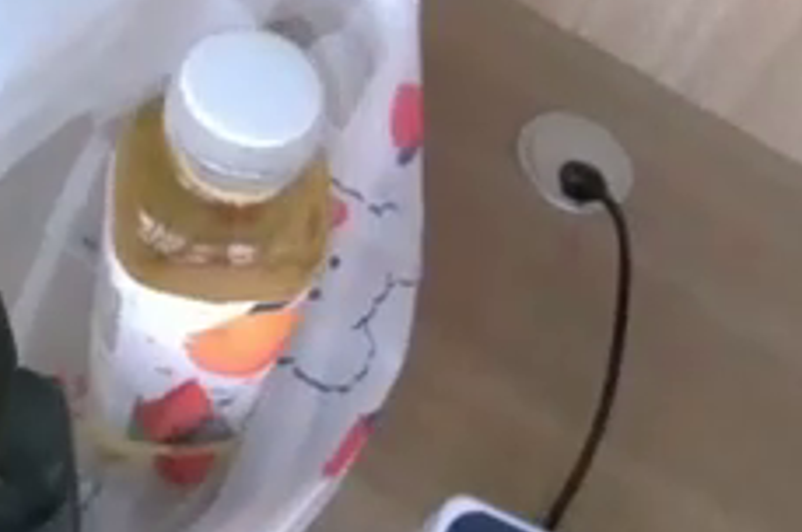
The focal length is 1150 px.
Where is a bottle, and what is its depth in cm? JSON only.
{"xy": [215, 211], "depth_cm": 30.3}
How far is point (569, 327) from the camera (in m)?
0.50
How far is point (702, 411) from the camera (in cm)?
50.1
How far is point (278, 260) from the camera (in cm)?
31.6
